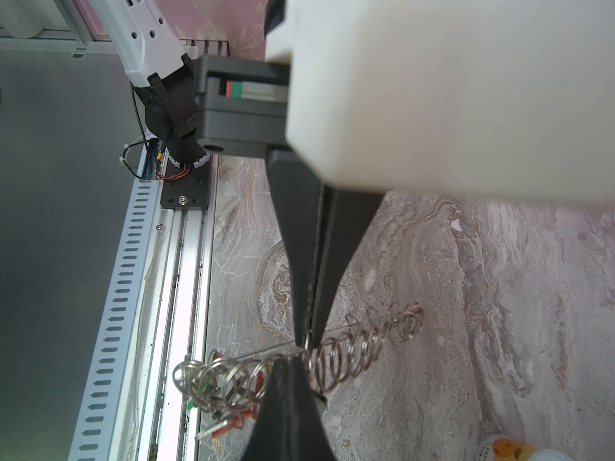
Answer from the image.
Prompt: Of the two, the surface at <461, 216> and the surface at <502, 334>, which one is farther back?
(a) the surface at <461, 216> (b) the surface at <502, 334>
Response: (a)

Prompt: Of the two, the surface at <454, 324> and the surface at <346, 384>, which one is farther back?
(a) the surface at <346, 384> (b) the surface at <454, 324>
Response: (b)

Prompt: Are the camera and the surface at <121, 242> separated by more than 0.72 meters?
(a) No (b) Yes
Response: (a)

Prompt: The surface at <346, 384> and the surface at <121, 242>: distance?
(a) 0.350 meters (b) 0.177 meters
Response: (a)

